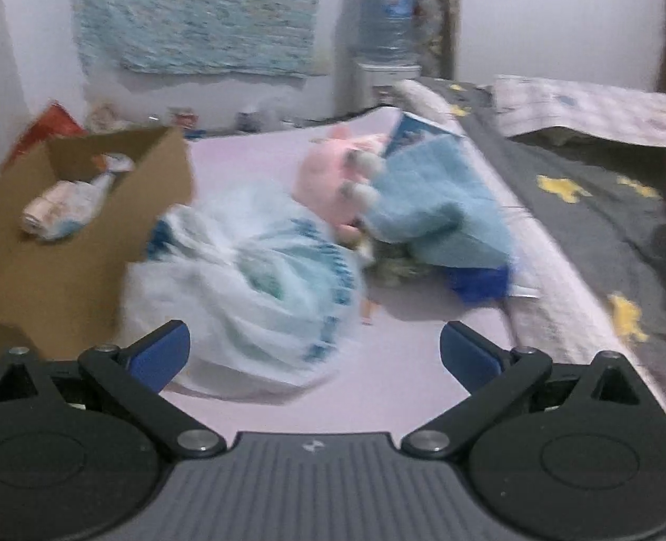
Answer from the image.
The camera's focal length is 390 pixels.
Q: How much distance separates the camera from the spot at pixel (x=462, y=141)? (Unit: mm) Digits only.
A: 556
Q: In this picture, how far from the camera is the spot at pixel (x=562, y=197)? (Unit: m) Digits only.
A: 0.491
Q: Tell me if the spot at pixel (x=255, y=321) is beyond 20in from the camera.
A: no
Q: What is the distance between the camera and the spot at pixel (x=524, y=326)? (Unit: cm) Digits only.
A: 34.7
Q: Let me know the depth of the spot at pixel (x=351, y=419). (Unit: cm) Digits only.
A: 31.0
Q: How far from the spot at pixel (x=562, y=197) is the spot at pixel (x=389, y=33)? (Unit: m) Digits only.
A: 1.311
